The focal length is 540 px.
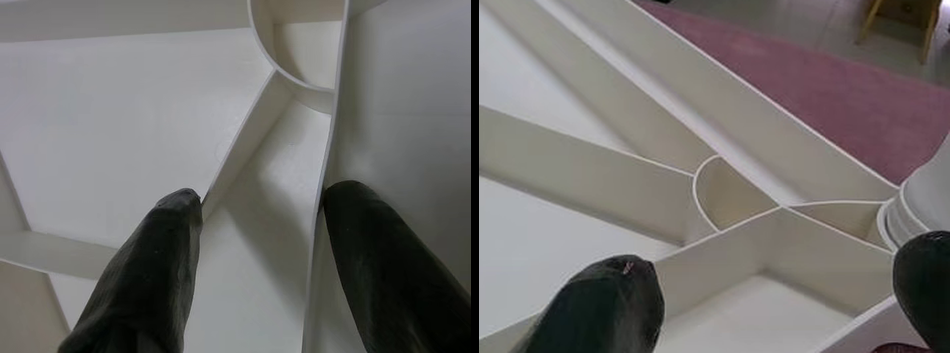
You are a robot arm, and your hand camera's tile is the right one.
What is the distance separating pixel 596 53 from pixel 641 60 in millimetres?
48

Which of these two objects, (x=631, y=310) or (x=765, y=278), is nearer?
(x=631, y=310)

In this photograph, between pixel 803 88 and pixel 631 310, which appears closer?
pixel 631 310

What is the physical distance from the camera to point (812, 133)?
0.26 metres

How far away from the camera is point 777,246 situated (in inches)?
8.59

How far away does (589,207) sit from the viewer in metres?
0.24

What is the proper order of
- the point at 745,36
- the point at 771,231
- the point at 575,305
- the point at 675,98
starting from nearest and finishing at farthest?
the point at 575,305 → the point at 771,231 → the point at 675,98 → the point at 745,36

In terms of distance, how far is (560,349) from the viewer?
67 millimetres

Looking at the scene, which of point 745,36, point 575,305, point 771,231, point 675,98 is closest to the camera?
point 575,305

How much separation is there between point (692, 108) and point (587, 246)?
13.1cm

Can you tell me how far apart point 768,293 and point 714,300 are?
2.3 centimetres

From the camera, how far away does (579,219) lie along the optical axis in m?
0.24

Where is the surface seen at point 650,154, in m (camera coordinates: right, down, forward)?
(-0.033, -0.011, 0.284)

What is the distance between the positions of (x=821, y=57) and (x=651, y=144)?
0.747 feet

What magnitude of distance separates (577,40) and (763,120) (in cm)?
12.2

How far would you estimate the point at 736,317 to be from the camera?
0.20 m

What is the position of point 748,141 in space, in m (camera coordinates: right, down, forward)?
(0.019, -0.019, 0.298)

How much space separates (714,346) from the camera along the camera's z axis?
18.8 centimetres

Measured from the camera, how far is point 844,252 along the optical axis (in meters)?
0.20

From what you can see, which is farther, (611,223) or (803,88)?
(803,88)

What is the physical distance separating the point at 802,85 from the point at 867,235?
0.682ft

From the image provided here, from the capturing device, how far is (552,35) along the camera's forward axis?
13.48 inches

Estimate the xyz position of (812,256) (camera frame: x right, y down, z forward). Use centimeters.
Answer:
(3.9, 3.2, 21.2)
